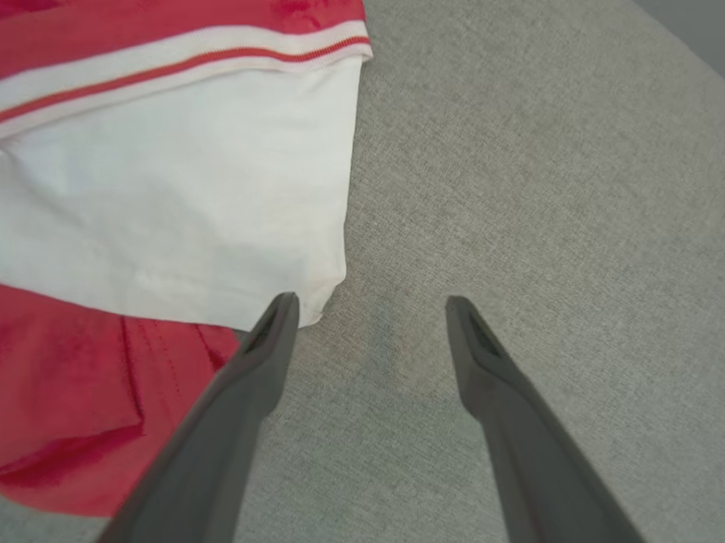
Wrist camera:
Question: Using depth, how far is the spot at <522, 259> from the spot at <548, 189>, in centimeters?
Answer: Just about 3.8 centimeters.

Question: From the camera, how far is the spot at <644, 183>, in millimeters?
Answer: I'd estimate 195 millimeters.

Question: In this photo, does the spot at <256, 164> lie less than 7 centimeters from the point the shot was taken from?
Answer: no

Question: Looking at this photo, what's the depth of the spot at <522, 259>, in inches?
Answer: Estimated at 7.1 inches.

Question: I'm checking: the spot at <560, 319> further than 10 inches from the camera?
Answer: no

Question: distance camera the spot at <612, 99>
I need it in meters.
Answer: 0.195 meters from the camera.

